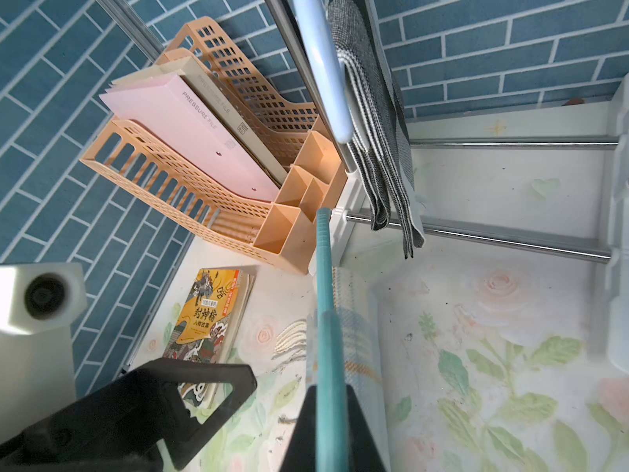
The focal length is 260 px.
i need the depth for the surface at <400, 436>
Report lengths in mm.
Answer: 319 millimetres
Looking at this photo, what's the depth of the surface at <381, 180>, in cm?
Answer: 25.2 centimetres
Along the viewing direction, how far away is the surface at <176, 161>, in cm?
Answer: 51.2 centimetres
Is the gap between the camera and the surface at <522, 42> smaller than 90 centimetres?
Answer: yep
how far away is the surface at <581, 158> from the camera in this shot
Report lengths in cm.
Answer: 38.1 centimetres
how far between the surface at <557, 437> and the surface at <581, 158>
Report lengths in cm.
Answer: 35.5 centimetres
